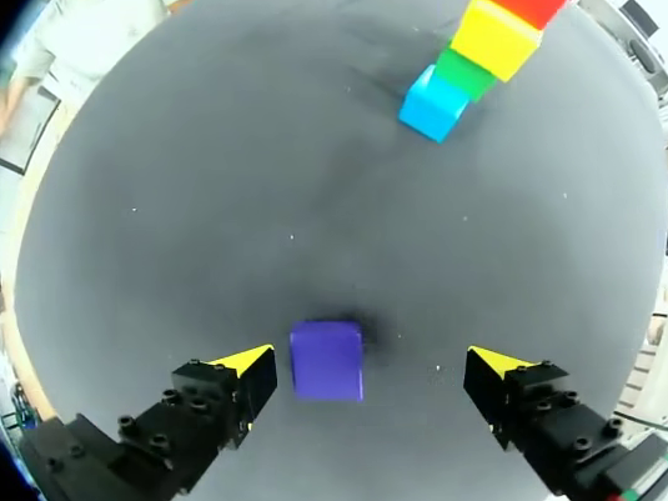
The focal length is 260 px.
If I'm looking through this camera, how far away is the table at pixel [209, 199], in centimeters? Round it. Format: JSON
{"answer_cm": 14}

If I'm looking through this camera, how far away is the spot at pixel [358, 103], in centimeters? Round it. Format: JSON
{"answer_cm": 15}

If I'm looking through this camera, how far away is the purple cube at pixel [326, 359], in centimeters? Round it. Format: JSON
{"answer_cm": 10}

